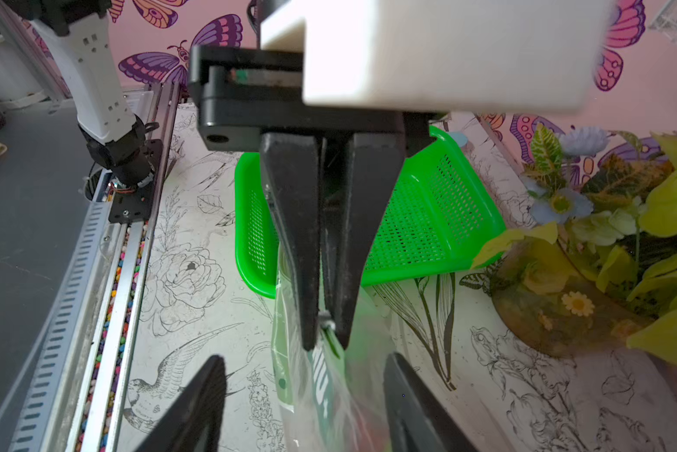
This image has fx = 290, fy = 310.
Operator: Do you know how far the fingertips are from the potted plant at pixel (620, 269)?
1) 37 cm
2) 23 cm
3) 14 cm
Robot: 1)
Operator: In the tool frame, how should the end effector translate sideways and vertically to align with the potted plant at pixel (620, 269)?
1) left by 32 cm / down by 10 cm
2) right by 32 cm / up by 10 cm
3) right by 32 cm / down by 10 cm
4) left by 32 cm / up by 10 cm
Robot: 3)
